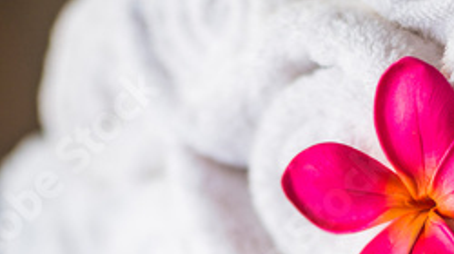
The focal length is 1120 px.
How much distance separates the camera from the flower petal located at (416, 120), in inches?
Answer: 12.7
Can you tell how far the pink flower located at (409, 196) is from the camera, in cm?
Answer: 33.1
